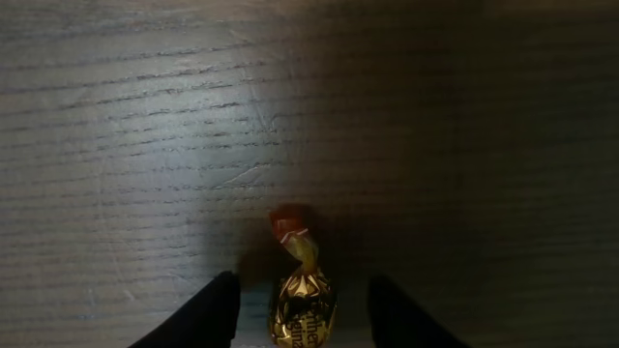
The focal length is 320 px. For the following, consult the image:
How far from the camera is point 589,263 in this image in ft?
0.362

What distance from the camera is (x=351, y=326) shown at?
4.43 inches

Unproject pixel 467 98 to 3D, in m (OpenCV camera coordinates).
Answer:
(0.048, -0.024, 0.095)

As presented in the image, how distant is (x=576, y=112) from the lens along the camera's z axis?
0.097 m

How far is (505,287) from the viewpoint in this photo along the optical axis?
11.1cm

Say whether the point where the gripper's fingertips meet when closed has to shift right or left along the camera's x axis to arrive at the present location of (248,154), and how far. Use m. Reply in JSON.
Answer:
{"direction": "left", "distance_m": 0.018}

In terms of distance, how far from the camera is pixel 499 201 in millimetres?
103

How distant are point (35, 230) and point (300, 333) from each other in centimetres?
8.9

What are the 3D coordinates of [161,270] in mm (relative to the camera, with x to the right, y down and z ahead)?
(-48, 31, 104)

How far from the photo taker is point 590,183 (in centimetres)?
10.3

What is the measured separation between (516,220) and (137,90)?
0.126 m

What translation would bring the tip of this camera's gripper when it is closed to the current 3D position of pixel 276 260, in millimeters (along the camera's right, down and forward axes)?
(-11, -3, 5)

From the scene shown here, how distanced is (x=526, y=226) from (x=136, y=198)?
5.01 inches

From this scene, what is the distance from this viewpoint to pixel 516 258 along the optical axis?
0.356 ft

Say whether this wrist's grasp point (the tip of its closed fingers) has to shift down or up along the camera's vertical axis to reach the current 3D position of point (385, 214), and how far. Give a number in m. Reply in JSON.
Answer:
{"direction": "up", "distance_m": 0.018}

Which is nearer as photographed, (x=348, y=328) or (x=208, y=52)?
(x=208, y=52)

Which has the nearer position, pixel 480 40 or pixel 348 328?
pixel 480 40

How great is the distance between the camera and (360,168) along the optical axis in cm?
9.9

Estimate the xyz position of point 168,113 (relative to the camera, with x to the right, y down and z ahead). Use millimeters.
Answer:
(-41, -19, 92)

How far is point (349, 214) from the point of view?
0.336ft

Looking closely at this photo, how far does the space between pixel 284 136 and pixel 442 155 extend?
0.162 feet

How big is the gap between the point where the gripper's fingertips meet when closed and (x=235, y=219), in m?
0.029

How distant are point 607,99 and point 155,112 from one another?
137 mm

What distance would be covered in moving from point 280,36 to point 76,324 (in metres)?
0.117
